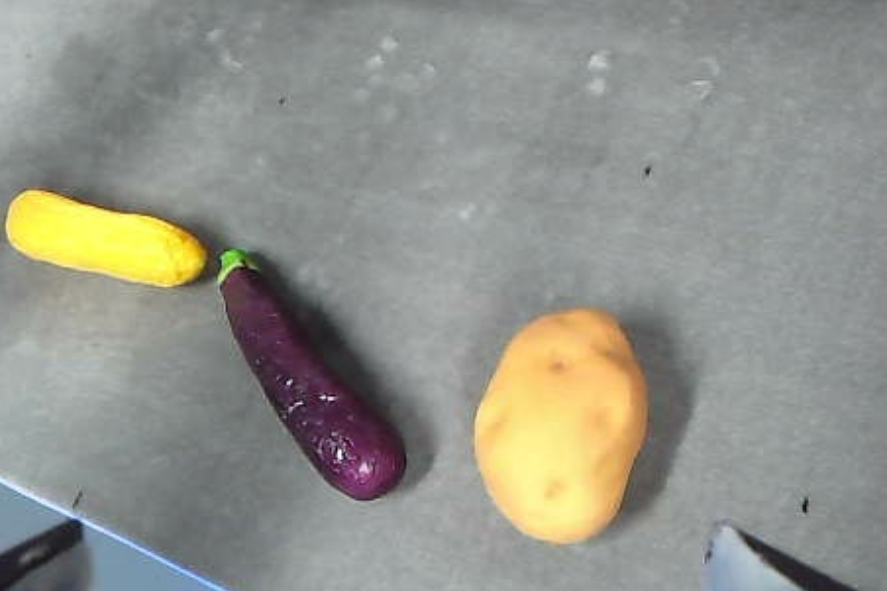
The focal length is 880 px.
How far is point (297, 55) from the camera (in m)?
0.506
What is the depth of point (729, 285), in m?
0.375
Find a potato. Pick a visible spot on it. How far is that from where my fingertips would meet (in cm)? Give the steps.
Where the fingertips would meet: pixel (401, 542), depth ≈ 13.4 cm
Potato: pixel (564, 413), depth ≈ 32.3 cm
Forward = object depth - fingertip depth = 32.3 - 13.4 = 18.9 cm
Right of the fingertips ≈ 5.9 cm
Down from the fingertips ≈ -1.1 cm
Total distance = √(forward² + right² + down²) = √(18.9² + 5.9² + (-1.1)²) = 19.8 cm
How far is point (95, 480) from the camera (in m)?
0.461
